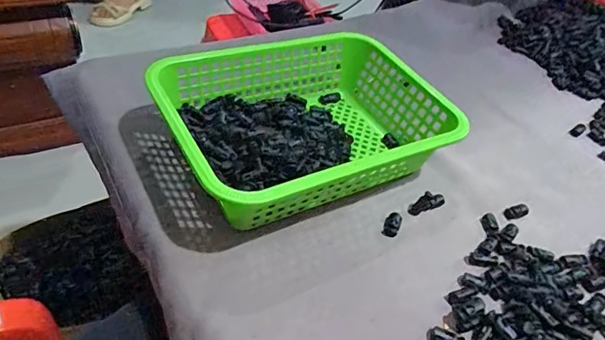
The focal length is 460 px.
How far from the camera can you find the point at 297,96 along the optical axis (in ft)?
1.944

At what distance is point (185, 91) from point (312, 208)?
0.193 metres

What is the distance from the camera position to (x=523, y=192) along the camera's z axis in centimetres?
54.9

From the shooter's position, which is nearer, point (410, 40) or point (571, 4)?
point (410, 40)

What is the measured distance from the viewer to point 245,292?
0.395 m

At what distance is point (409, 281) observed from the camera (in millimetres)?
435

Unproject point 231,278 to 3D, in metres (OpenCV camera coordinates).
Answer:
(-0.062, 0.094, 0.404)

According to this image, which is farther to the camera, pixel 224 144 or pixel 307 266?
pixel 224 144

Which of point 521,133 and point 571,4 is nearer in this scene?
point 521,133

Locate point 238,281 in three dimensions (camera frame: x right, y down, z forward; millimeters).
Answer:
(-55, 96, 402)

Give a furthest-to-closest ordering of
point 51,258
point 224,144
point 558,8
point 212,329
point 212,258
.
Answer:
point 558,8
point 51,258
point 224,144
point 212,258
point 212,329

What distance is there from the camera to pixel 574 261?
47.8cm

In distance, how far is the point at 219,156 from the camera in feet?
1.544

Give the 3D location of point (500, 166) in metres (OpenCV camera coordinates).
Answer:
(0.247, -0.004, 0.580)

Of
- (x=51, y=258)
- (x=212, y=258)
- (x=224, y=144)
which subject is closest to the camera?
(x=212, y=258)

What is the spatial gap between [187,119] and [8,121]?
789mm

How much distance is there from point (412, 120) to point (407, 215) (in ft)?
0.407

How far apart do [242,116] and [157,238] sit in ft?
0.572

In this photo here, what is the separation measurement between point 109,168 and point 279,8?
86.9 cm

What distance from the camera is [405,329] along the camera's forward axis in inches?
15.77

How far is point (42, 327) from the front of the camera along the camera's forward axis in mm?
382

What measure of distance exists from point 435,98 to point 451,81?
22.0cm

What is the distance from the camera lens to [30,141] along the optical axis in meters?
1.136
